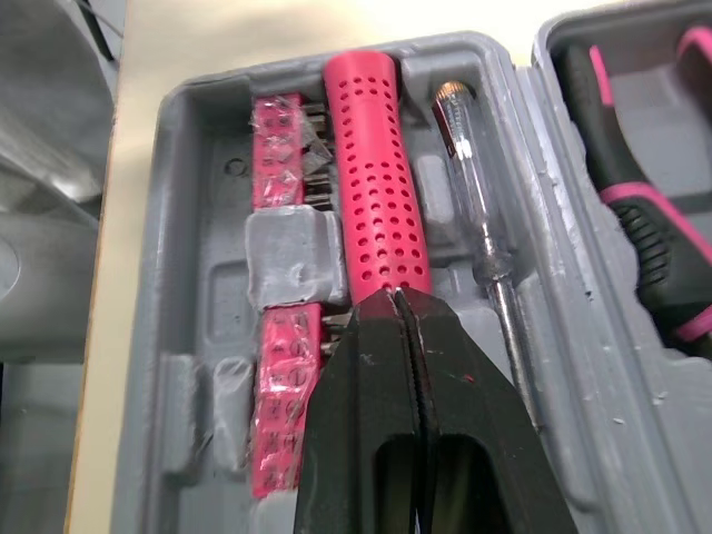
I'm about to grab the pink handle @ <373, 188>. How wide is it?
Answer:
To fit around the pink handle @ <373, 188>, the fingers should spread 0.022 m.
What's the range from the camera to the open tool case @ <151, 278>?
Answer:
The camera is separated from the open tool case @ <151, 278> by 0.129 m.
What distance is the pink handle @ <373, 188> from the camera at?
Answer:
In camera coordinates, the pink handle @ <373, 188> has a depth of 0.125 m.
